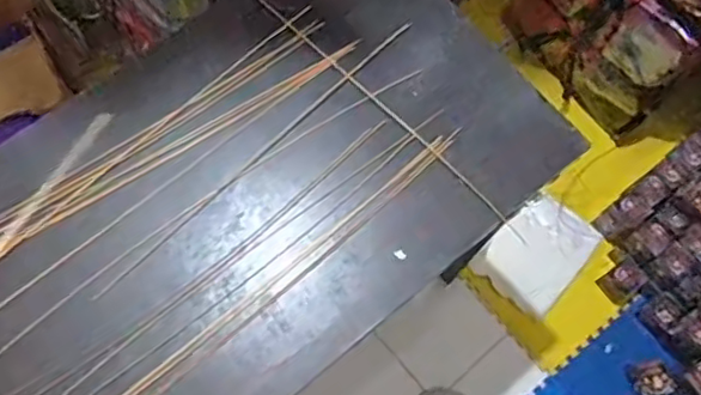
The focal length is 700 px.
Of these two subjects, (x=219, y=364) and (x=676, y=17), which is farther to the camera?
(x=676, y=17)

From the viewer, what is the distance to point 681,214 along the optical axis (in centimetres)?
135.7

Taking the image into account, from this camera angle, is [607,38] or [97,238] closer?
[97,238]

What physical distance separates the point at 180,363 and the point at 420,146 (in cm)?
33.6

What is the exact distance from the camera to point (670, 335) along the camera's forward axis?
1.352 meters

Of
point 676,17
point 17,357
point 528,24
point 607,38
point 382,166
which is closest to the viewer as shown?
point 17,357

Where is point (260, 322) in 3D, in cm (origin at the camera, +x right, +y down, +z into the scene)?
(-9.0, 12.5, 69.9)

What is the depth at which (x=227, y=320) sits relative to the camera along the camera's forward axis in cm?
69.9

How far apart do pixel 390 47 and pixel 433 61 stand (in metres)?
0.051

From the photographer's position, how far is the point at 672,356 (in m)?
1.340

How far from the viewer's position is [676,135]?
1.527 meters

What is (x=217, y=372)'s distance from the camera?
69.1cm

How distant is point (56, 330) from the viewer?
0.680m

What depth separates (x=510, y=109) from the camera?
2.492 ft

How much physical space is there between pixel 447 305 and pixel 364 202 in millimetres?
767

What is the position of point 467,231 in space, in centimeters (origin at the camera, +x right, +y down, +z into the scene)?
(12.4, 3.6, 74.0)

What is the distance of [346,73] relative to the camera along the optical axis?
778 millimetres

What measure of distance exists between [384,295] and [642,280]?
87.5 cm

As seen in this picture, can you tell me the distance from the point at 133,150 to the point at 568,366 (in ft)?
3.362

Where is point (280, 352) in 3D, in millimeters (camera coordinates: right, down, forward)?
(-70, 154, 696)

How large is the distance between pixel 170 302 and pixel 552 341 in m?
0.958

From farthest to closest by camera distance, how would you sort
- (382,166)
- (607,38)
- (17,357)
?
(607,38), (382,166), (17,357)

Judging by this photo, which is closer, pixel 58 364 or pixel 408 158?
pixel 58 364
